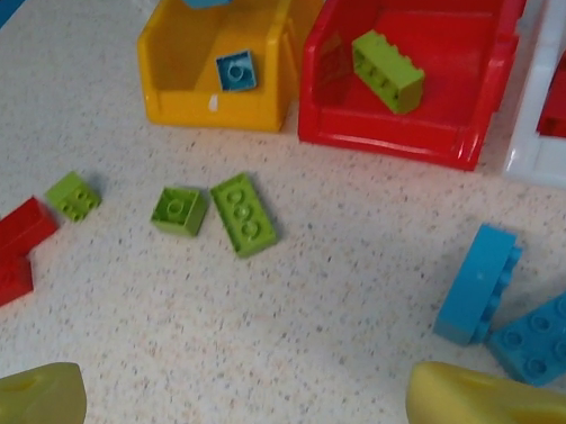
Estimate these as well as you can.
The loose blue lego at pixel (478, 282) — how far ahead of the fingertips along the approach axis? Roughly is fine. Approx. 0.13 meters
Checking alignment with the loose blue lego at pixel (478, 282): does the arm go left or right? Right
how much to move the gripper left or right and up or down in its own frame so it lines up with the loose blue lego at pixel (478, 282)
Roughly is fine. 0.13 meters to the right; 0.06 meters down
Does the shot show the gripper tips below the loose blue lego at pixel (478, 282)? Yes
